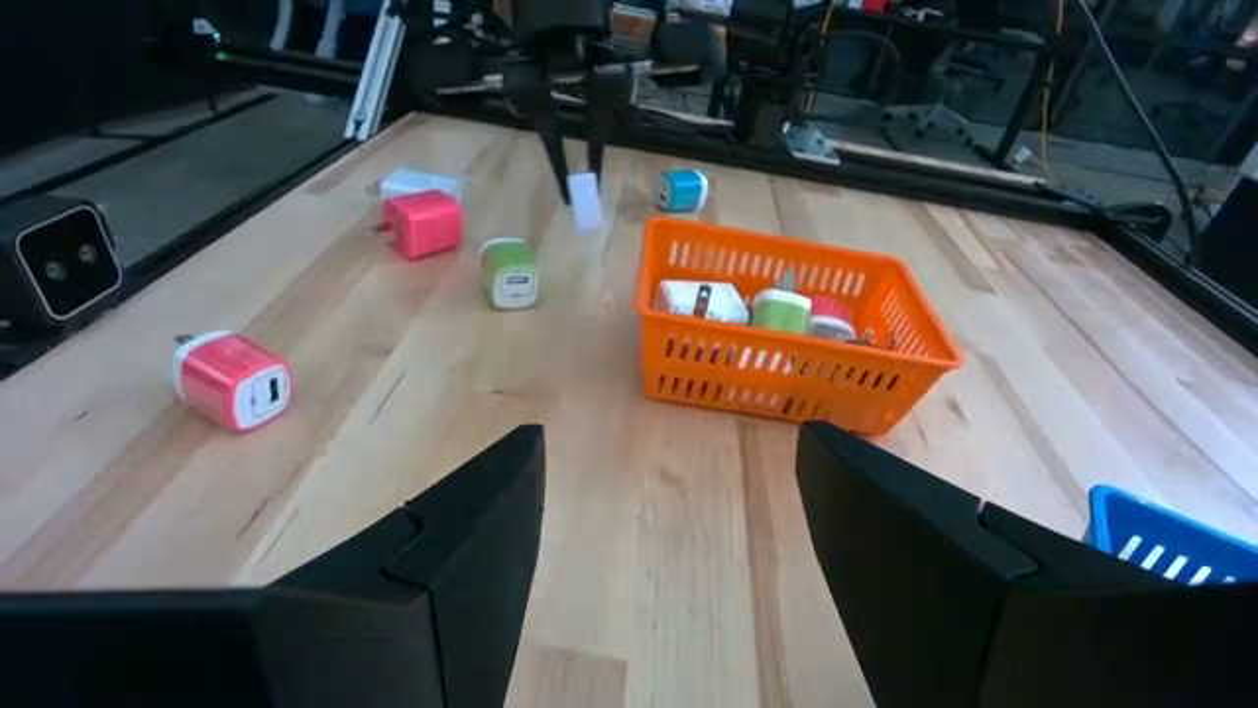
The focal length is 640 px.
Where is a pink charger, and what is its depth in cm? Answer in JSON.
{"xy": [421, 215], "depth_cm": 39.5}
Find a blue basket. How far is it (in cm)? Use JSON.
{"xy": [1154, 539], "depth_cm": 22.6}
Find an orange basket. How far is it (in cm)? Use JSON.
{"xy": [732, 366], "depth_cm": 30.4}
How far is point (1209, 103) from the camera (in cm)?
362.9
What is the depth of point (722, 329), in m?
0.290
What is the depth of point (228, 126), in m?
2.711
